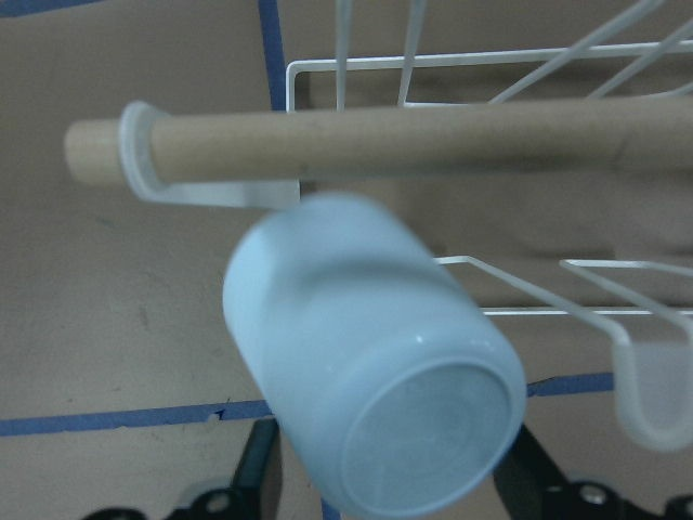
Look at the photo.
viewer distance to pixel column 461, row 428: 11.3 cm
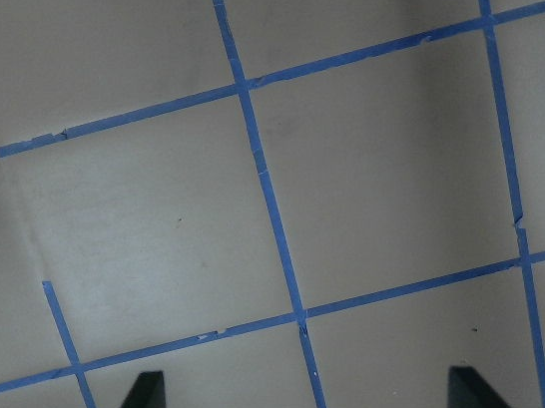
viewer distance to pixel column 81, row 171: 45.6 cm
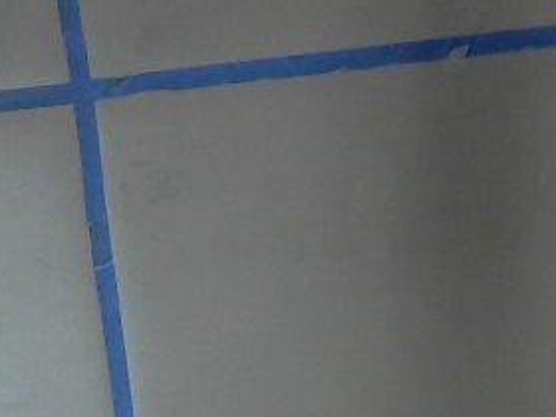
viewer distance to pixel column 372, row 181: 44.9 cm
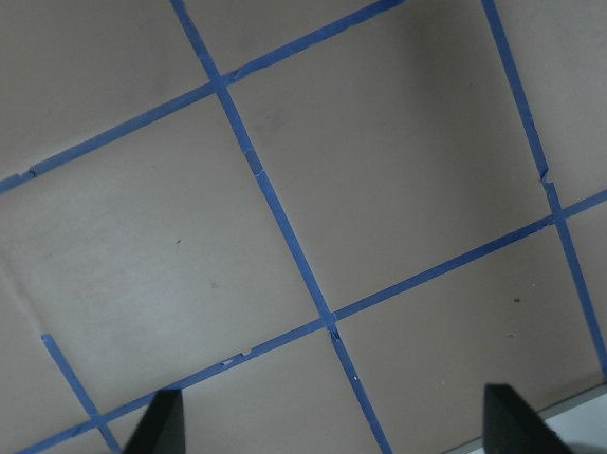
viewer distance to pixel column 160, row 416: 12.8 cm
